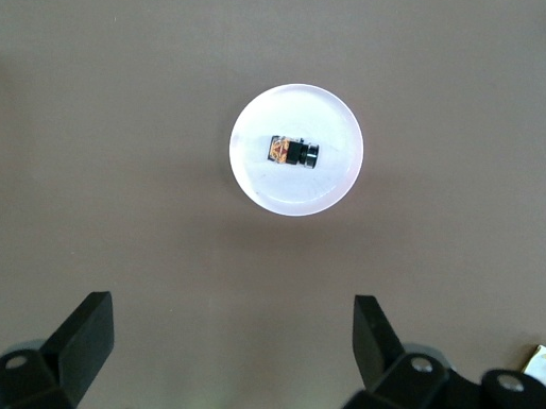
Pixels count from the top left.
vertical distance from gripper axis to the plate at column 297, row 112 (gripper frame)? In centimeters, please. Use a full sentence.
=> In the wrist camera image, the vertical offset of the plate from the gripper's pointing line is 7.2 cm up.
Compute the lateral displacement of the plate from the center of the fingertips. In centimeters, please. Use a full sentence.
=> The lateral move that lines the hand up with the plate is 6.2 cm right.
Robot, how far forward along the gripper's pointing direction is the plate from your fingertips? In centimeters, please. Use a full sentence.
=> Depth-wise, along the approach, the plate lies in front of the fingers by 42.4 cm.
